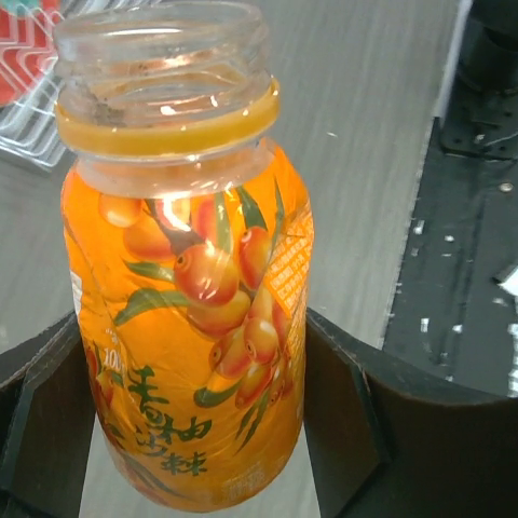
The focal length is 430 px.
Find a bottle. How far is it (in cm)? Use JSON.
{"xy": [187, 207], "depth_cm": 7.9}
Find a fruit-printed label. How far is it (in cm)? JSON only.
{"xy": [191, 285], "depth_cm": 8.1}
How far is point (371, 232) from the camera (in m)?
0.42
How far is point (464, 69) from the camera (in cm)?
43.3
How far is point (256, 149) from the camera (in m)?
0.09
